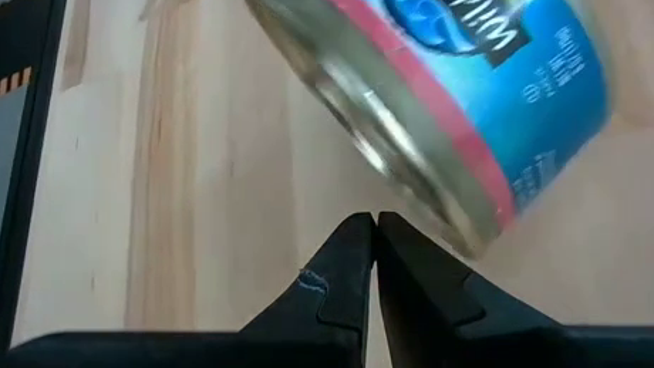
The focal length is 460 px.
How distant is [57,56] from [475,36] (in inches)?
10.03

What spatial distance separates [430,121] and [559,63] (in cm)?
2.7

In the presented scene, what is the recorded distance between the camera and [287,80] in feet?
0.61

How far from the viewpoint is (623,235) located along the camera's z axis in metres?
0.12

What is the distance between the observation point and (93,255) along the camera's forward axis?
7.93 inches

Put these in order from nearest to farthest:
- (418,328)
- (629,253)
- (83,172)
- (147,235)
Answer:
(418,328) < (629,253) < (147,235) < (83,172)

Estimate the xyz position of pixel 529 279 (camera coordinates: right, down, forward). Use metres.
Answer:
(0.058, 0.027, 0.132)

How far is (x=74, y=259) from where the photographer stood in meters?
0.20

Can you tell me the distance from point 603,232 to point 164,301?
0.15 metres

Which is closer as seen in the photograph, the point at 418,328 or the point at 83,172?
the point at 418,328

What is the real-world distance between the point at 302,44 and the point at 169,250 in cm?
12.8

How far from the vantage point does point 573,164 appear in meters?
0.14

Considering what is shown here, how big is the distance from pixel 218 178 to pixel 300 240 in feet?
0.15

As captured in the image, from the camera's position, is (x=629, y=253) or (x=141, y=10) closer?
(x=629, y=253)

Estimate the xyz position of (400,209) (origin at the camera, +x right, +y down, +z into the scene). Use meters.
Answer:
(0.024, 0.008, 0.153)

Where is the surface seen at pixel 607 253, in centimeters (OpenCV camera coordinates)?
(7.7, 1.9, 12.6)

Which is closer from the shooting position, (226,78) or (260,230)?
(260,230)

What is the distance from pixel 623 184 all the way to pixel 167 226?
162mm

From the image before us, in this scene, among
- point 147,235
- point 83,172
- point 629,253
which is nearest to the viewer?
point 629,253

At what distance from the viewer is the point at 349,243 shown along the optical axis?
87 millimetres

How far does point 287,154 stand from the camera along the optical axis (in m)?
0.18

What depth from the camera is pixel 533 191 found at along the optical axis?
0.10 metres

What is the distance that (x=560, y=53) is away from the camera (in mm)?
80
